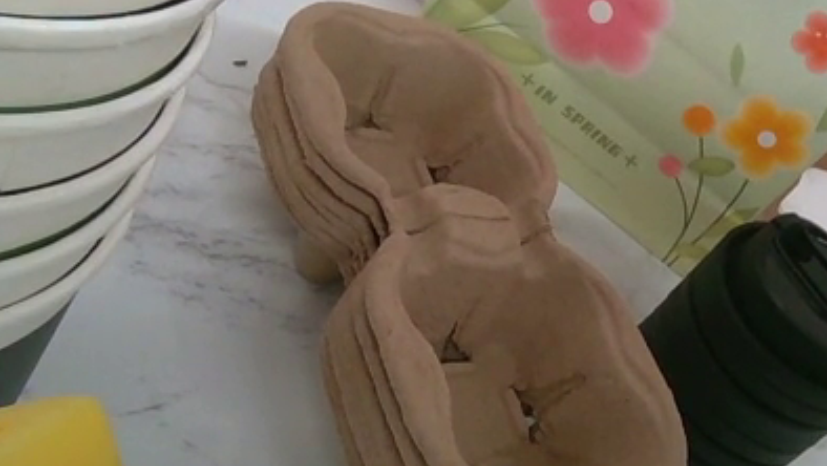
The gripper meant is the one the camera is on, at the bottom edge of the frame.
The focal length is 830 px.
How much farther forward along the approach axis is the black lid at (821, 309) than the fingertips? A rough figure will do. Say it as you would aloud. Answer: nineteen centimetres
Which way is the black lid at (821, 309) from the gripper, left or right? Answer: right
